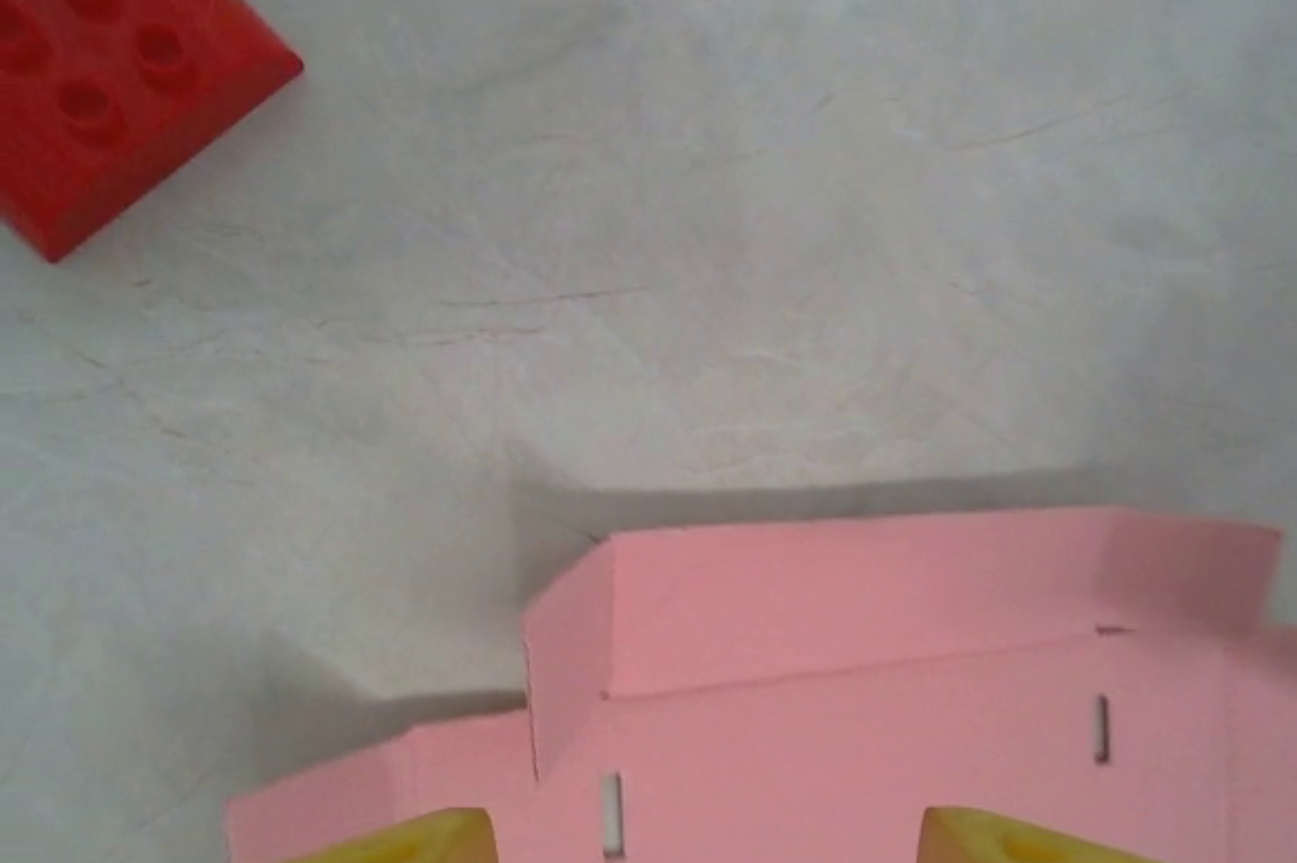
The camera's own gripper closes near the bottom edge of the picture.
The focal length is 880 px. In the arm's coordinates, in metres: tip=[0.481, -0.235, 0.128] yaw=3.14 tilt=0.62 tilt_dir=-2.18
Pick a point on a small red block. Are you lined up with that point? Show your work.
Small red block: at (121, 78)
Spot straight below the gripper: (526, 712)
Gap right in the image ~ -0.073 m
Gap up in the image ~ 0.117 m
Image right, in the arm's axes = (cos(yaw), sin(yaw)) = (cos(3.14), sin(3.14)) = (-1.000, 0.002)
Image up, in the arm's axes = (-sin(yaw), cos(yaw)) = (-0.002, -1.000)
Move = gap right * image right + gap up * image up = -0.073 * (-1.000, 0.002) + 0.117 * (-0.002, -1.000) = (0.073, -0.117) m
Target = tip + move = (0.481, -0.235) + (0.073, -0.117) = (0.554, -0.352) m
Length of the move = sqrt(0.073**2 + (-0.117)**2) = 0.138 m
Lined up (within 0.02 m)? 0.138 >= 0.02, so no
